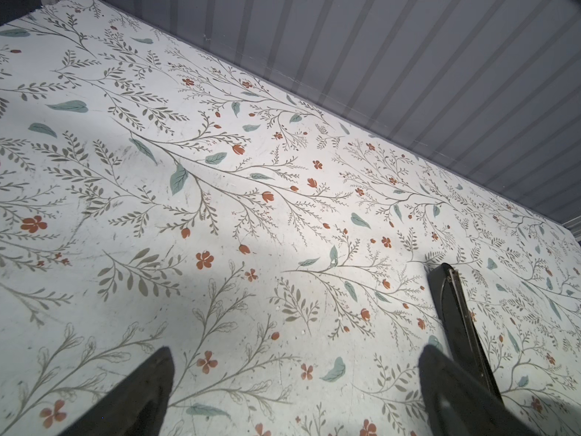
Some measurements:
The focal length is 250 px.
What's the z-distance of point (196,191) from the camera? Reply in plain English.
The range from the camera to point (196,191) is 26.7 centimeters.

Of the two, point (507,163) and point (487,256), which one is farther back? Reply in plain English.
Ranking point (507,163) and point (487,256) by depth, the farther comes out as point (507,163).

What distance is there between point (46,161) and point (487,256)? Reply in plain English.
The vector from point (46,161) to point (487,256) has a length of 59.4 centimeters.

